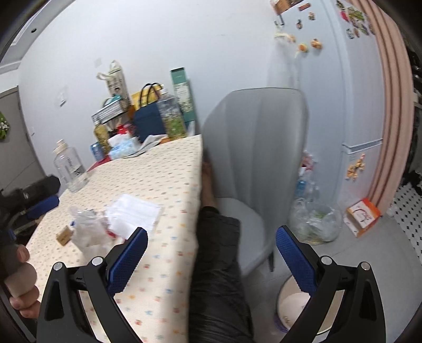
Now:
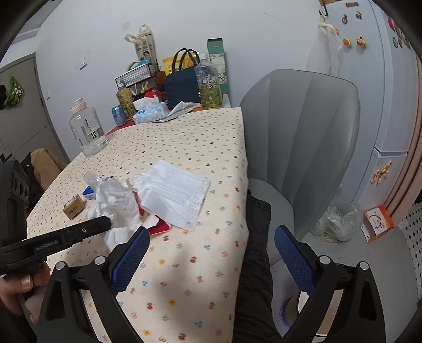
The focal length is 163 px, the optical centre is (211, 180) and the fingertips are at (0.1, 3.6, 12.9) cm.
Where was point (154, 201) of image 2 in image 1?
[119, 225]
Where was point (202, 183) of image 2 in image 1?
[155, 209]
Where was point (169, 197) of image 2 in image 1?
[131, 222]
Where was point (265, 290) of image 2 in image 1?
[232, 297]
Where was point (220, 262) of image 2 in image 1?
[165, 267]
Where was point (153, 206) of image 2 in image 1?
[118, 230]
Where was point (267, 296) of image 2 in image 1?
[234, 302]
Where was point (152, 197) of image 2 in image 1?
[117, 223]
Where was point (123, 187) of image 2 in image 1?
[98, 217]
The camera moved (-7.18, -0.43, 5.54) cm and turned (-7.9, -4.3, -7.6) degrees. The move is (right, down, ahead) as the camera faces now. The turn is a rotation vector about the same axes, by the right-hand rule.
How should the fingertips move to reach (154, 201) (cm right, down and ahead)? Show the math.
Same point in image 1: (119, 225)
Lens distortion: too large to triangulate
Depth ≈ 19.6 cm
Right of the camera ≈ -7.2 cm
Down from the camera ≈ 2.6 cm
From the fingertips = (right, down, depth) − fingertips = (-7.2, 2.6, 19.6) − (0.1, 3.6, 12.9) = (-7.3, -1.0, 6.7) cm
Between the fingers? no
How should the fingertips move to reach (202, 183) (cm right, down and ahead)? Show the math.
Same point in image 1: (155, 209)
Lens distortion: too large to triangulate
Depth ≈ 24.9 cm
Right of the camera = (x − centre x) × depth / focal length = (202 − 211) × 24.9 / 163 = -1.4 cm
Down from the camera = (y − centre y) × depth / focal length = (183 − 180) × 24.9 / 163 = 0.5 cm
From the fingertips = (right, down, depth) − fingertips = (-1.4, 0.5, 24.9) − (0.1, 3.6, 12.9) = (-1.5, -3.1, 12.0) cm
Between the fingers? no
